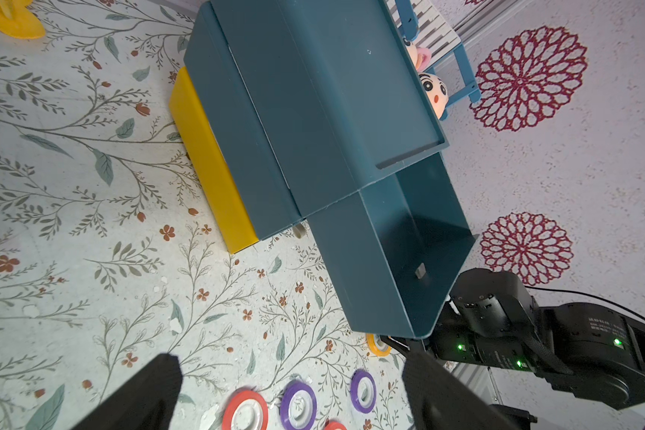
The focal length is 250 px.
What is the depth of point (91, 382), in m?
0.22
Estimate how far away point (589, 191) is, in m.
0.54
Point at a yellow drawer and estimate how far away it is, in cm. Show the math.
Pixel: (210, 167)
Opposite edges: (175, 83), (244, 248)
Apparent size = sqrt((244 - 175)^2 + (248 - 83)^2) = 179 px
True size ≈ 19.3 cm
Distance = focal length * true size / apparent size = 250 * 19.3 / 179 = 27.0 cm
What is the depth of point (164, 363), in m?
0.08
